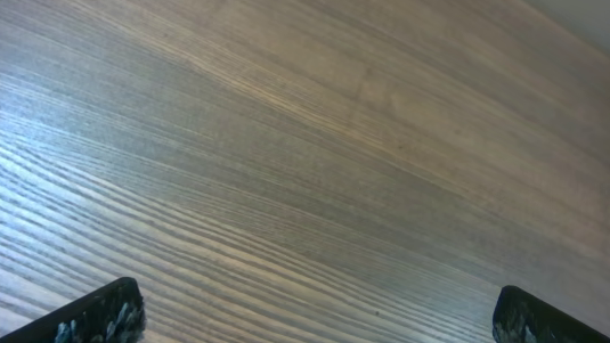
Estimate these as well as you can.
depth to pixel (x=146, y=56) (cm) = 33
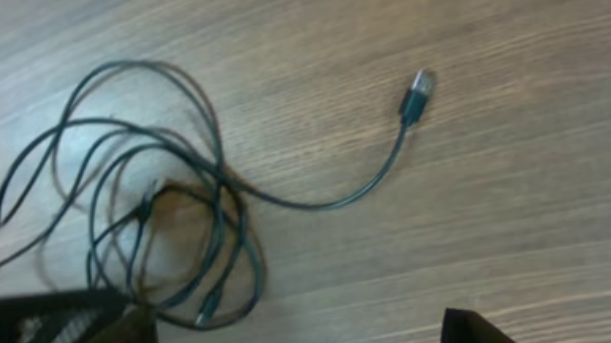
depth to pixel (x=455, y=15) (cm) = 31
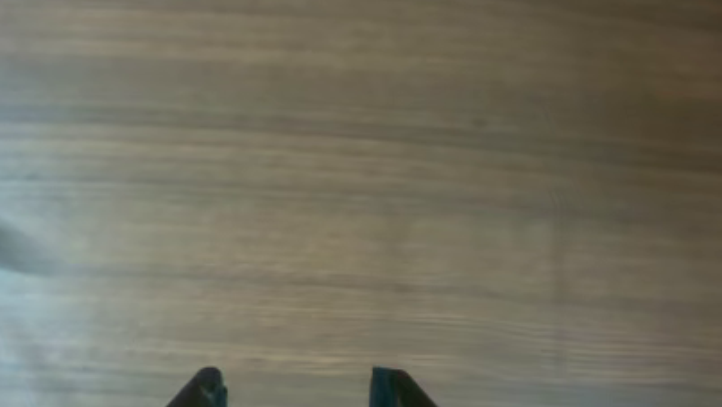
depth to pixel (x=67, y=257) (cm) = 34
